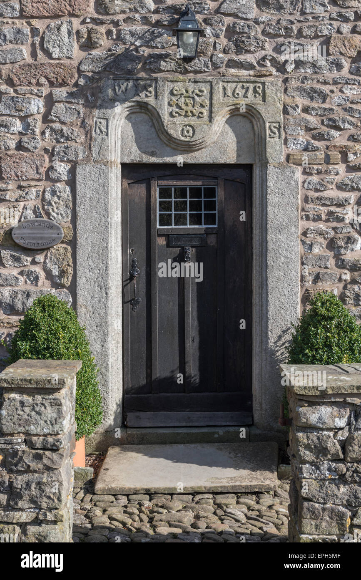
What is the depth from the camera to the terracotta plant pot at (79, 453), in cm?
412.1
